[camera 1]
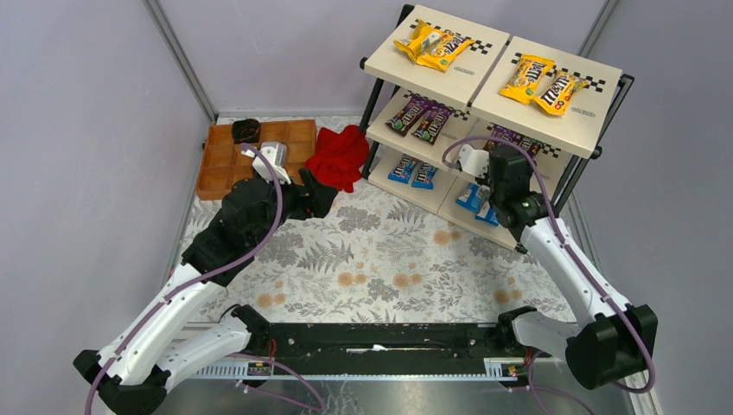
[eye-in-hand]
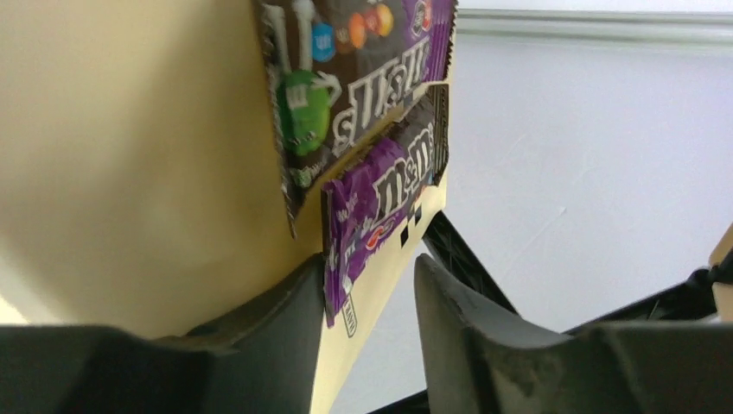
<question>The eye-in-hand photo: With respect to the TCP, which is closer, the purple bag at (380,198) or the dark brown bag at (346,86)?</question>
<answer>The purple bag</answer>
